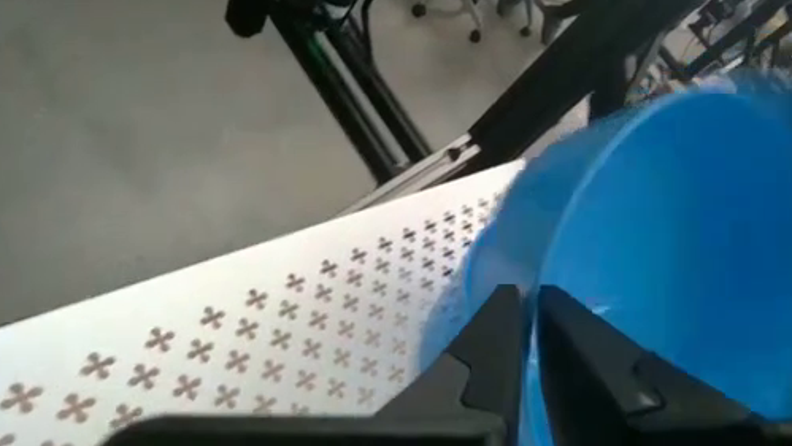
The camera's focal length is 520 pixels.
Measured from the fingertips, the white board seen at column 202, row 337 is 0.11 m away.
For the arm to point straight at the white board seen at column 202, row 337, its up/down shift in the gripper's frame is 0.03 m down.
